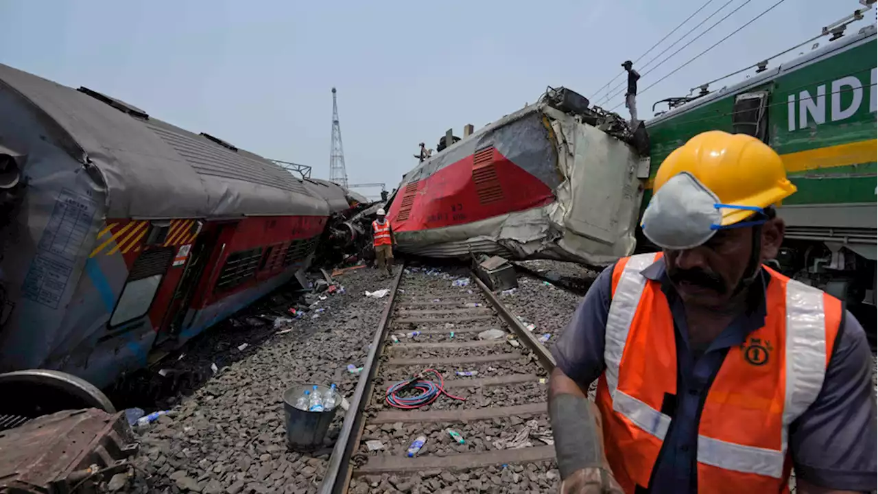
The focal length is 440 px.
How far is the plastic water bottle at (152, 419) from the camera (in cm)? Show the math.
Edge pixels: (136, 424), (168, 411)
True span: about 28.0 cm
Span in pixels = sqrt((168 - 136)^2 + (424 - 411)^2) = 35 px
Distance = focal length * true span / span in pixels = 440 * 28.0 / 35 = 352.0 cm
